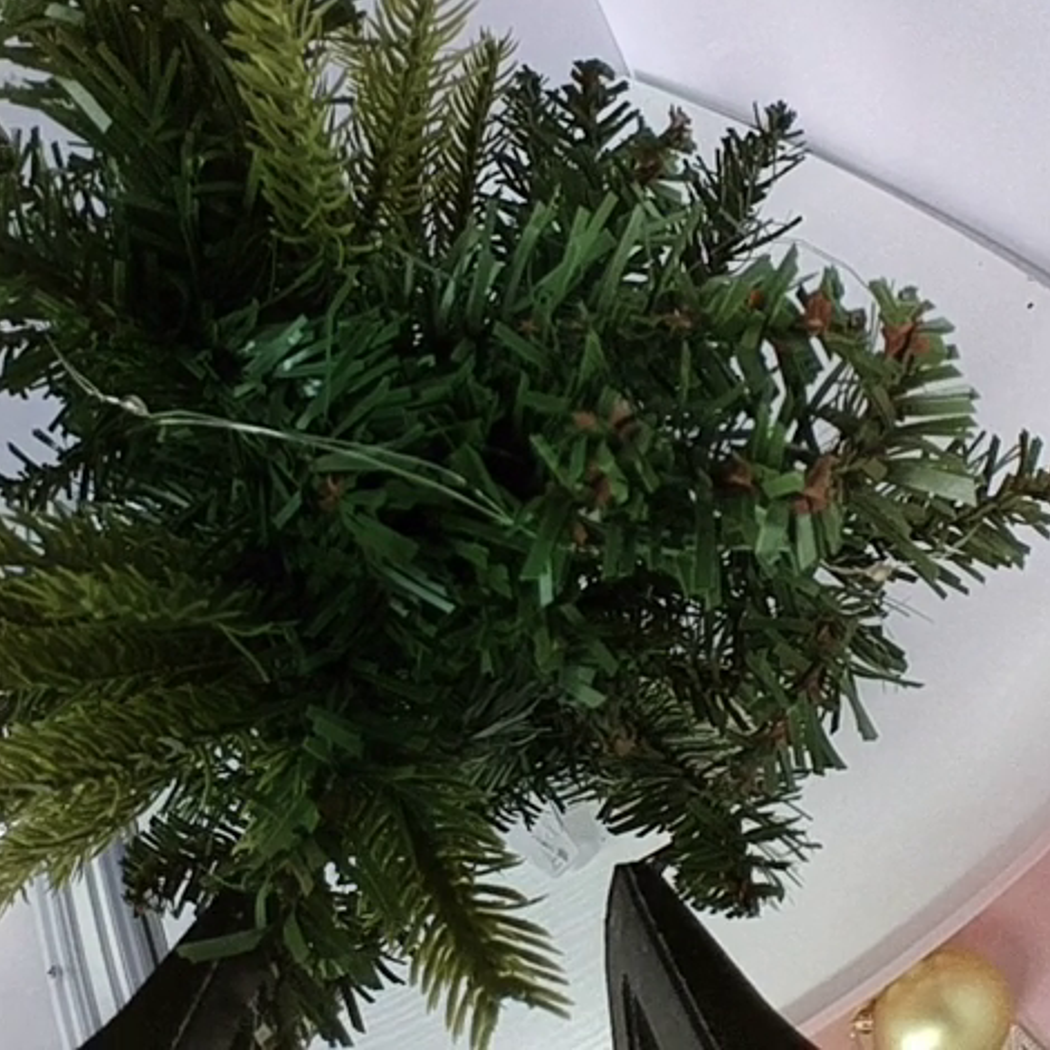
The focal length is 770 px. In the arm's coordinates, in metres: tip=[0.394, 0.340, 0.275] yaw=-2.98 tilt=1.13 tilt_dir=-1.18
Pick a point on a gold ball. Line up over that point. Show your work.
Gold ball: at (948, 1004)
Where the gripper would land: (715, 947)
Offset right in the image ≈ 0.093 m
Offset up in the image ≈ -0.044 m
Image right, in the arm's axes = (cos(yaw), sin(yaw)) = (cos(-2.98), sin(-2.98)) = (-0.987, -0.161)
Image up, in the arm's axes = (-sin(yaw), cos(yaw)) = (0.161, -0.987)
Move = offset right × image right + offset up × image up = 0.093 × (-0.987, -0.161) + (-0.044) × (0.161, -0.987) = (-0.099, 0.028) m
New position = tip + move = (0.394, 0.340) + (-0.099, 0.028) = (0.295, 0.368) m
Length of the move = √((-0.099)² + 0.028²) = 0.103 m
Already lined up (within 0.02 m)? 0.103 ≥ 0.02, so no
